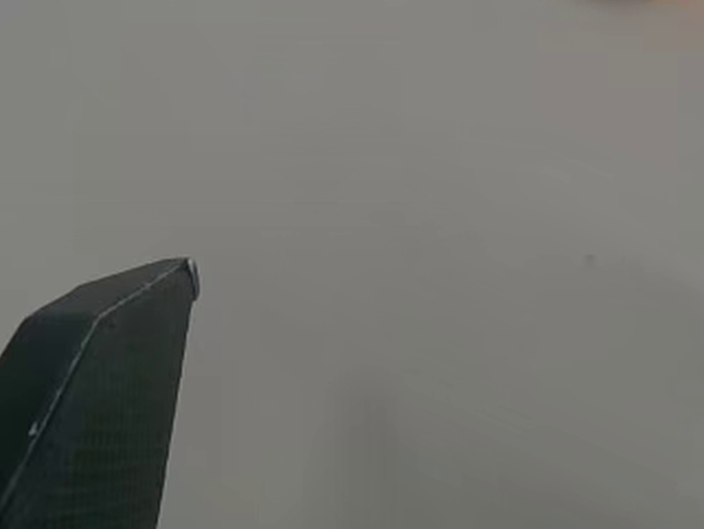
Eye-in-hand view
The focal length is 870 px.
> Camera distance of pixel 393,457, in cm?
13.4 cm
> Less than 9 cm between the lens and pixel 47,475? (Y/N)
Y
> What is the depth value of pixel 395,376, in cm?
14.3 cm
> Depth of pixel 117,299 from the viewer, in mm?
80 mm
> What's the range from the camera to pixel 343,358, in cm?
14.7 cm
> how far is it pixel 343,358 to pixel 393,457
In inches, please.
0.8 in
